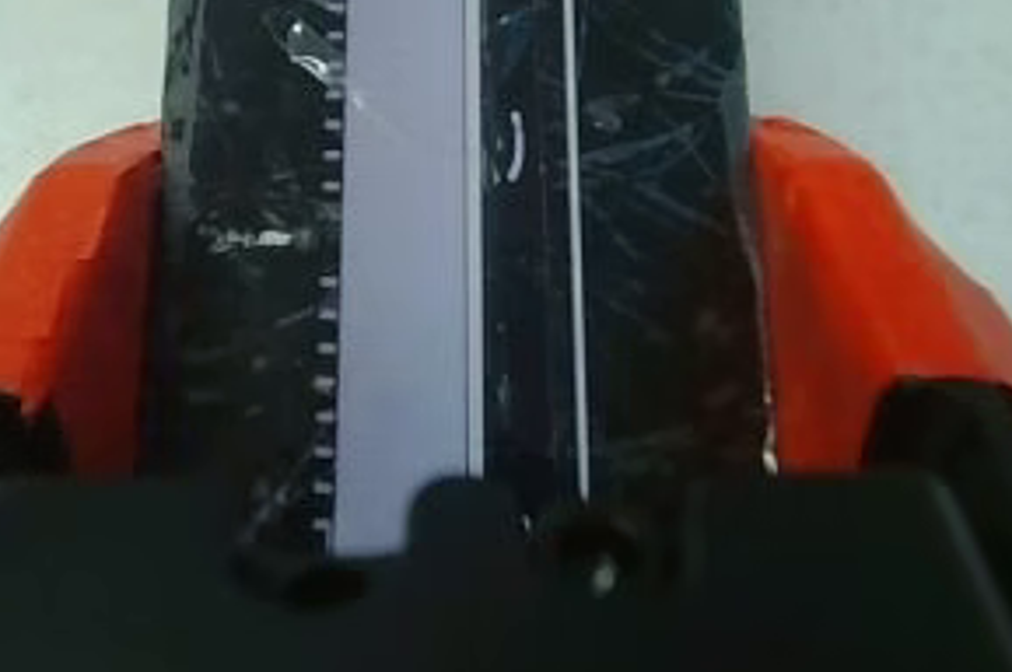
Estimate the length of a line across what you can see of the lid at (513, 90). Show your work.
True size ~ 6.1 cm
Endpoints: (171, 82), (741, 96)
Apparent size = sqrt((741 - 171)**2 + (96 - 82)**2) = 570 px
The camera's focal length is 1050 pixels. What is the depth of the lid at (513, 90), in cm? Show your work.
Depth = focal length * true size / apparent size = 1050 * 6.1 / 570 = 11.2 cm
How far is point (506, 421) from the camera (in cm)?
10.1
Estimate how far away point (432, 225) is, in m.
0.11
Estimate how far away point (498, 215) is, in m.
0.11
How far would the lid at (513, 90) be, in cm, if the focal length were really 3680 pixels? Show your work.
Depth = focal length * true size / apparent size = 3680 * 6.1 / 570 = 39.4 cm
